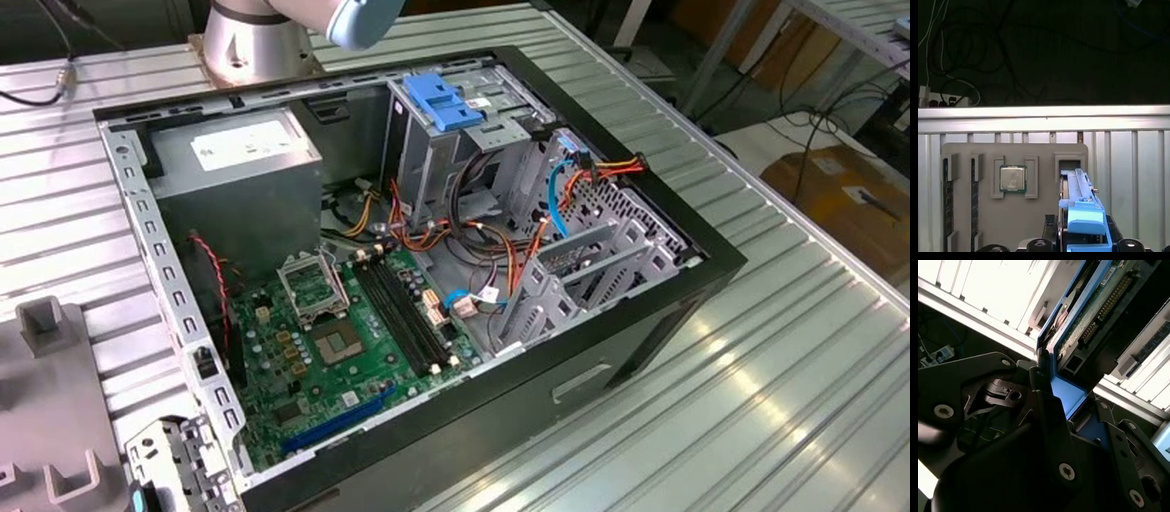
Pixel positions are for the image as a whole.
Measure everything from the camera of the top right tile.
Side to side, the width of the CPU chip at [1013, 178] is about 4 centimetres.
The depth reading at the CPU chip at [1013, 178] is 35 centimetres.
